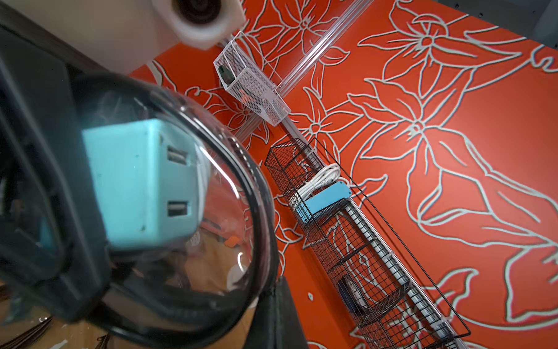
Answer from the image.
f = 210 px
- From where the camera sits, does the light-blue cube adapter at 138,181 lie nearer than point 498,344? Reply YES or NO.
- YES.
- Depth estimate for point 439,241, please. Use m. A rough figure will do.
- That's 0.51 meters.
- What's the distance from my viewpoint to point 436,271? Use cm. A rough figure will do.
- I'd say 50 centimeters.
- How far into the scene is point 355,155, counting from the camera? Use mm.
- It's 652 millimeters away.
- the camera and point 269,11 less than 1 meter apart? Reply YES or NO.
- YES.
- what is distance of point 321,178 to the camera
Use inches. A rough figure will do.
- I'd say 23 inches.
